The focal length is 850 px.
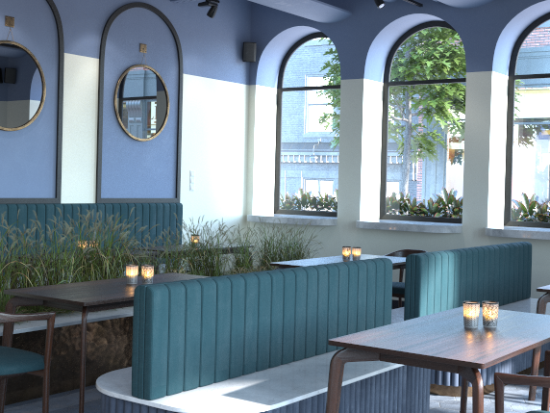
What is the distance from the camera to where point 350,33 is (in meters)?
10.2

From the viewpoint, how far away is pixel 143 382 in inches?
148

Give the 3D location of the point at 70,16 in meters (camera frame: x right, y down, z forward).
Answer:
(-2.09, -1.94, 8.69)

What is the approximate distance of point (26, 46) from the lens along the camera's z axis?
8258mm

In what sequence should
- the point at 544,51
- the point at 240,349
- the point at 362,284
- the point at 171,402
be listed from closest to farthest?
the point at 171,402
the point at 240,349
the point at 362,284
the point at 544,51

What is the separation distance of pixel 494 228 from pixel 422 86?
7.19ft

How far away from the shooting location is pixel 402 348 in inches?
138

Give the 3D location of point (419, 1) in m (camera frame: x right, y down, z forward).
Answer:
(1.65, -2.33, 9.66)

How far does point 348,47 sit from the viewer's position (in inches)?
402

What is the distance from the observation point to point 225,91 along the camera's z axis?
10.7 metres

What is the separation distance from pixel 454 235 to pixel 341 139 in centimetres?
184

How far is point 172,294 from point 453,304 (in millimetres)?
3048

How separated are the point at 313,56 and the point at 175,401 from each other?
794 cm

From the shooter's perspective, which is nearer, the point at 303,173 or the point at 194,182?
the point at 194,182

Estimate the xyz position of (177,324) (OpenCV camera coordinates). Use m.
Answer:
(-0.44, 0.53, 3.85)

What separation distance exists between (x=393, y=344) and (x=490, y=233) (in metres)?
5.62

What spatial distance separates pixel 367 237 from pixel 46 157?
12.5ft

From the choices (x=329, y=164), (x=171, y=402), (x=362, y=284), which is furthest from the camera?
(x=329, y=164)

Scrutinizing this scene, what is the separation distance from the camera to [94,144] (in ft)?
29.6

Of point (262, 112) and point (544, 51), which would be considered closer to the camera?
point (544, 51)

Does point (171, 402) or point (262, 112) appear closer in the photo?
point (171, 402)

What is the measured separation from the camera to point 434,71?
33.2 ft

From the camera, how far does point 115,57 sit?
9.20 metres
